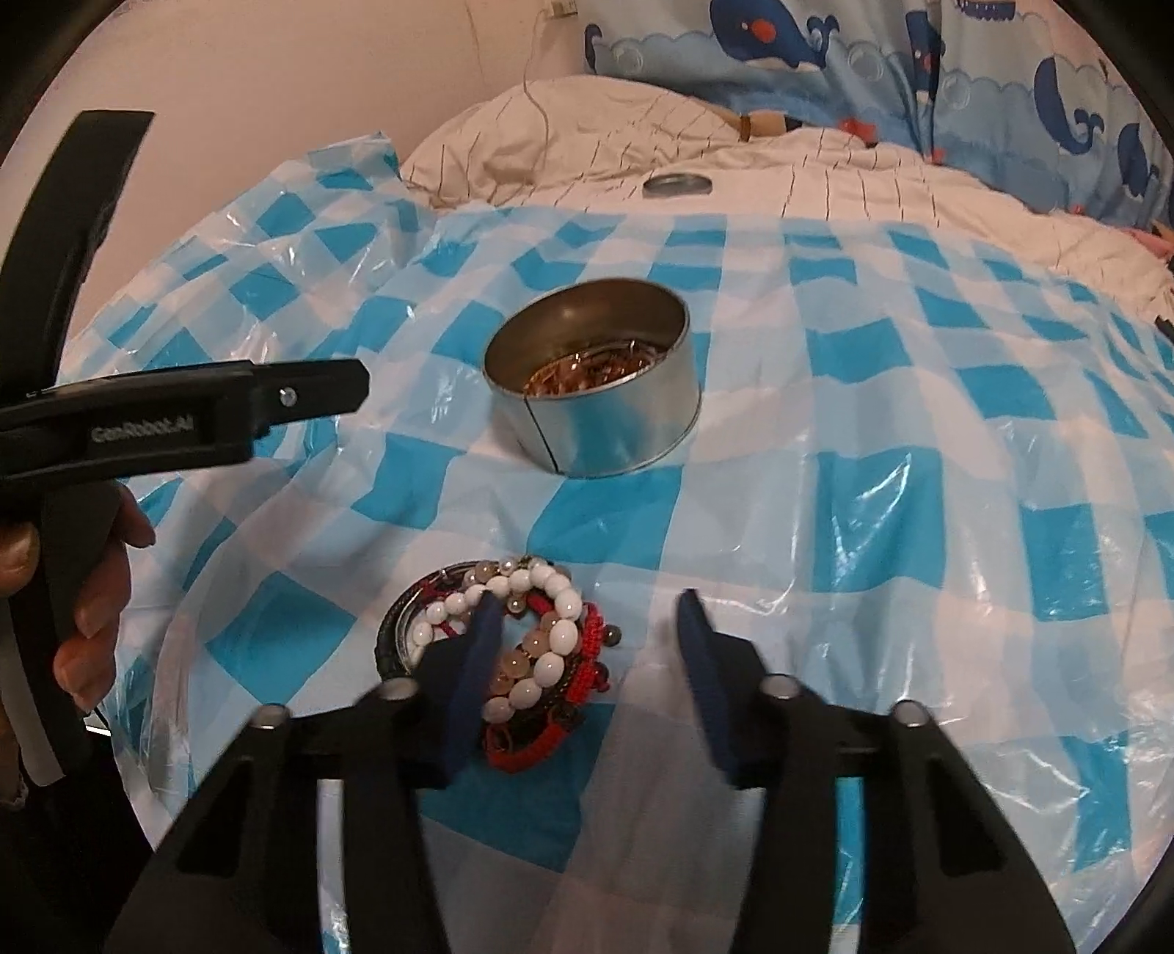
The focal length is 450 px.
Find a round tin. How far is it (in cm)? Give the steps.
Pixel: (613, 428)
Edge pixels: (494, 394), (693, 363)
Apparent size = sqrt((693 - 494)^2 + (394 - 363)^2) = 201 px
Actual size: about 8.5 cm
Depth = focal length * actual size / apparent size = 450 * 8.5 / 201 = 19.0 cm
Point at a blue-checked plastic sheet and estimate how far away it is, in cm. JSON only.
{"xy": [919, 488], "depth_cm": 13.1}
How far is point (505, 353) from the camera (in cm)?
21.9
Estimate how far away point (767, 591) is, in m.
0.14
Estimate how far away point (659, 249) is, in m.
0.35
